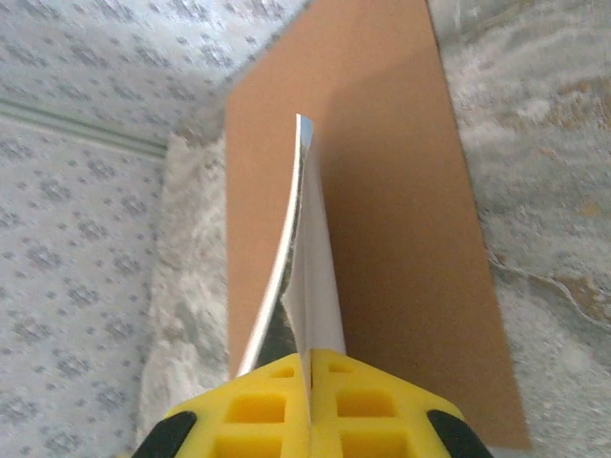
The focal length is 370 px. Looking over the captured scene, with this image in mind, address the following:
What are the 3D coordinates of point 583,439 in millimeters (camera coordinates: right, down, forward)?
(128, 97, 171)

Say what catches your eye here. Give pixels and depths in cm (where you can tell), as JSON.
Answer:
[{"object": "backing board", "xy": [382, 191], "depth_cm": 28.4}, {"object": "sheet", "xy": [305, 239]}]

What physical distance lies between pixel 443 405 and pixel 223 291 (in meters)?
0.41

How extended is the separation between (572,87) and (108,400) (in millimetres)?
753

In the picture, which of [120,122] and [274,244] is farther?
[120,122]

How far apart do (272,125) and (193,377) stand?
33.4cm

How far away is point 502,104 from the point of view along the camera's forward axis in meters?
0.22

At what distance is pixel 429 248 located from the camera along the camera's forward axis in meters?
0.25

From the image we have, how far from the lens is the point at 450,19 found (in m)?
0.26

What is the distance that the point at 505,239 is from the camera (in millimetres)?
211

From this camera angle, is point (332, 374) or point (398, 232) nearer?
point (332, 374)

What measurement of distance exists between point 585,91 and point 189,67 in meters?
0.48

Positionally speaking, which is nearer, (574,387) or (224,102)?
(574,387)

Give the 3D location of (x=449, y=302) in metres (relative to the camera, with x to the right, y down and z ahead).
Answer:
(0.088, 0.046, 0.230)

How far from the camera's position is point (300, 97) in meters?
0.39

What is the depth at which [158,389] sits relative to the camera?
0.56 meters

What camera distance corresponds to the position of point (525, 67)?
8.53 inches

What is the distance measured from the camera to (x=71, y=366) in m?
0.61
